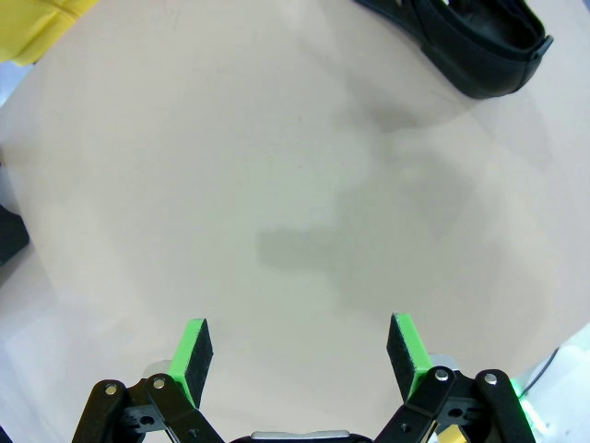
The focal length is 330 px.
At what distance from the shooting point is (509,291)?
0.898 ft

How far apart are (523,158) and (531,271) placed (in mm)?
110

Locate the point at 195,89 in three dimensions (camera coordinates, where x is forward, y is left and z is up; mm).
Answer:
(279, 91, 126)

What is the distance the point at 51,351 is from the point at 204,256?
293mm

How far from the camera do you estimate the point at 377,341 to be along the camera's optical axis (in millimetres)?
295

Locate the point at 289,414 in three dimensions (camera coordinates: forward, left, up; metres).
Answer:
(0.318, 0.006, -0.198)

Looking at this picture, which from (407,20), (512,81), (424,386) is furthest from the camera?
(407,20)

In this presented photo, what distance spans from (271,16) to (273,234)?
0.657 ft

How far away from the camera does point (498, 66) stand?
0.596 ft

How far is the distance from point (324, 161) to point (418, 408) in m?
0.225

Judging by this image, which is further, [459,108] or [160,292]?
[160,292]

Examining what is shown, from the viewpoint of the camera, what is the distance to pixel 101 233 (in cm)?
31.1

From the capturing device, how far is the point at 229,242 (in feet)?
0.972

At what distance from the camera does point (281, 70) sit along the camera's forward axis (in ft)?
0.880

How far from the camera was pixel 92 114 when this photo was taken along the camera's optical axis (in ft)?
0.962

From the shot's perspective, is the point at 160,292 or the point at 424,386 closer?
the point at 424,386

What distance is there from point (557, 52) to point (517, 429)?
1.168 feet

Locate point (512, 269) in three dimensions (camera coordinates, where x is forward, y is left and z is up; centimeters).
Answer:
(27.1, -20.7, -4.0)

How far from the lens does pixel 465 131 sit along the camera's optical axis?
10.15 inches

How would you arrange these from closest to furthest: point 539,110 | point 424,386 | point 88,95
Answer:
point 424,386 → point 539,110 → point 88,95

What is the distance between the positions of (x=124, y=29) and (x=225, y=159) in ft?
0.626

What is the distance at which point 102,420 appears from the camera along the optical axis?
0.070 m

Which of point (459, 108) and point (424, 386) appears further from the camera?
point (459, 108)
